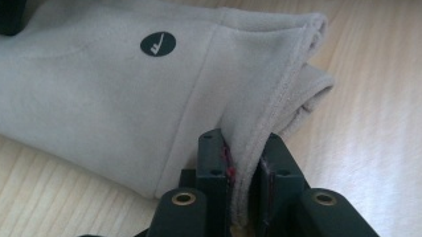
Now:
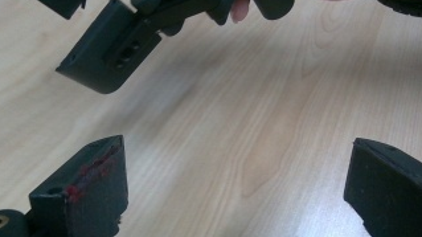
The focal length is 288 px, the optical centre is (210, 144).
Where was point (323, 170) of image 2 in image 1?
[366, 206]
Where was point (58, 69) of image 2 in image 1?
moved
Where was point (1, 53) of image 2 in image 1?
out of view
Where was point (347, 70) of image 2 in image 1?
[383, 11]
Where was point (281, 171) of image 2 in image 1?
hidden
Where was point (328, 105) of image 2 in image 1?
[360, 80]
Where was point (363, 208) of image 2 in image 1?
on the gripper
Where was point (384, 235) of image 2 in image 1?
on the gripper
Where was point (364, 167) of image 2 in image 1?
on the gripper
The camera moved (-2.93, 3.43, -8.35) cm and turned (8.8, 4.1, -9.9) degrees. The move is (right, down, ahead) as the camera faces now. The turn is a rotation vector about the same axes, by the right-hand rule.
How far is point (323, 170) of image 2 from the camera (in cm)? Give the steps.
Same point in image 1: (366, 206)
Lens distortion: small
With the camera's turn undone = (366, 206) rotated by (-8.8, -4.1, 9.9) degrees = (331, 276)
Shift in y = 276 − 170 = 106 px
Pixels from centre = 276 − 144 = 132 px
Depth = (focal length × move down − pixels from centre × move ahead) / shift = (288 × 3.43 − 132 × (-8.35)) / 106 = (987.84 − (-1102.2)) / 106 = 2090.04 / 106 = 19.7 cm
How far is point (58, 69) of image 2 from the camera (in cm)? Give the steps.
Same point in image 1: it moved, so can't triangulate
Estimated depth ≈ 11.5 cm
